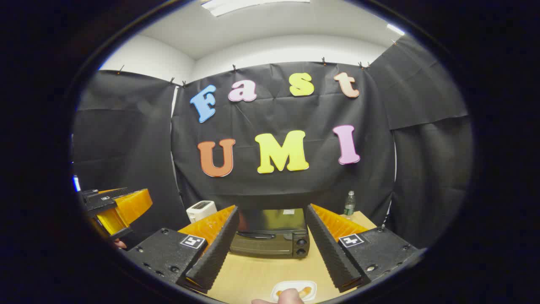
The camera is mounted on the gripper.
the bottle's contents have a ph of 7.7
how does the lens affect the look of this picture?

it's a wide fisheye view, with a round image and black around the edges.

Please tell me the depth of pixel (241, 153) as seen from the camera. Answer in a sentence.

The camera sees pixel (241, 153) at a depth of 91.7 centimetres.

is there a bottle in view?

yes, a clear one on the right

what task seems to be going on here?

possibly setting up a tabletop task with grippers

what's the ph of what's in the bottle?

the bottle's contents have a ph of 7.7.

